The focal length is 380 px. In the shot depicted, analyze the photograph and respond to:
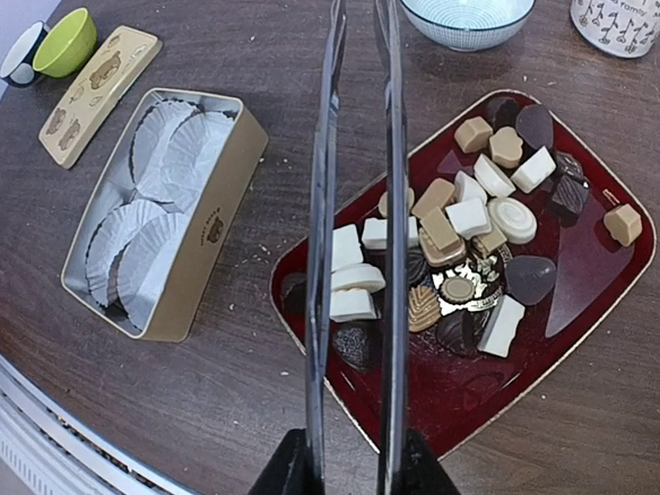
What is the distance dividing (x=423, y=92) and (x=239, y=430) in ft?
0.97

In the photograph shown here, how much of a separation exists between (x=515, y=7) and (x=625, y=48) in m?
0.11

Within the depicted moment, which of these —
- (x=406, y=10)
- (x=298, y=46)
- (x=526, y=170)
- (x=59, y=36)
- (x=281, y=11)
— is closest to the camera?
(x=526, y=170)

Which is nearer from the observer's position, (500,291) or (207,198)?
(500,291)

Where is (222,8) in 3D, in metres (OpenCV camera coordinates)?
(-0.130, -0.280, 0.379)

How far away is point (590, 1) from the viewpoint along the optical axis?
0.720 ft

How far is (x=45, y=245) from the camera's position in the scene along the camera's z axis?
35.7cm

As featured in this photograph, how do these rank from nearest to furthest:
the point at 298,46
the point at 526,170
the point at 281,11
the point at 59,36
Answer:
the point at 526,170 < the point at 298,46 < the point at 281,11 < the point at 59,36

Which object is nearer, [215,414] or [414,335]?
[414,335]

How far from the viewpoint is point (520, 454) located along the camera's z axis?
0.667 feet

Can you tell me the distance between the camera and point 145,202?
0.31 metres

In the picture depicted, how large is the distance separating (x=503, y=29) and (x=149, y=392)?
0.39m

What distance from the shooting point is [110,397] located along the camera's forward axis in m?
0.29

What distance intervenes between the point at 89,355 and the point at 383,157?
31.7cm

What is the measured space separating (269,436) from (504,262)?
7.85 inches

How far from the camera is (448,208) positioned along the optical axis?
203 millimetres

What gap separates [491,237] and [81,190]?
1.317 ft

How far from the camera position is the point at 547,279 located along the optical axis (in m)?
0.21

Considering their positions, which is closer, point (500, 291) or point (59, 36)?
point (500, 291)

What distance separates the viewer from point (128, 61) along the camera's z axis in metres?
0.38

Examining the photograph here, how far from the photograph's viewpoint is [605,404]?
0.20 metres

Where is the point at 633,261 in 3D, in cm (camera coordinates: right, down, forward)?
(20.7, 1.1, 20.5)

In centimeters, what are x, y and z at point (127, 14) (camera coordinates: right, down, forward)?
(-30.6, -34.2, 44.2)
